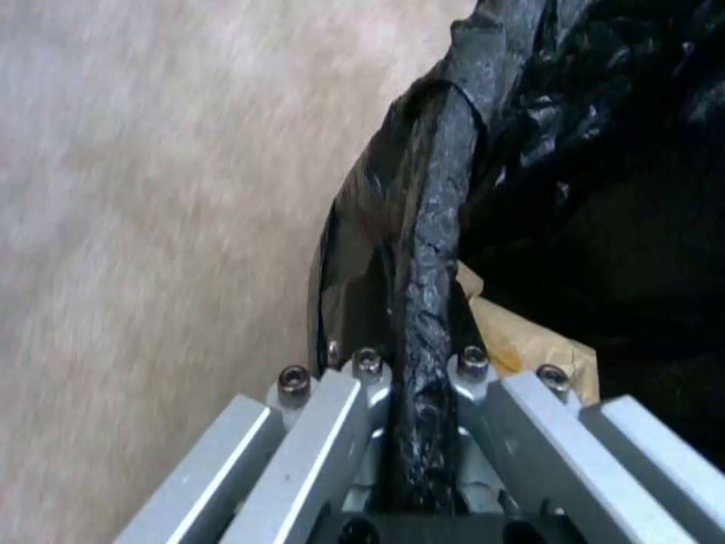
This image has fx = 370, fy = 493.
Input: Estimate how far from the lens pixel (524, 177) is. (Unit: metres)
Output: Depth: 0.191 m.
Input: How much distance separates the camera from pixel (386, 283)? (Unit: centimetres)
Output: Pixel (386, 283) sits about 11.5 cm away.
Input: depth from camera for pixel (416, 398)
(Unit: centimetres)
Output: It's about 8.7 cm away.
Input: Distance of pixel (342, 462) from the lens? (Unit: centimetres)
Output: Its depth is about 7.4 cm.
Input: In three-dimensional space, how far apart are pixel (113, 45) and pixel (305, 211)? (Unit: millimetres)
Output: About 209 mm apart.
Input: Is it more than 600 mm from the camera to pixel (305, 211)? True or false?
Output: False.
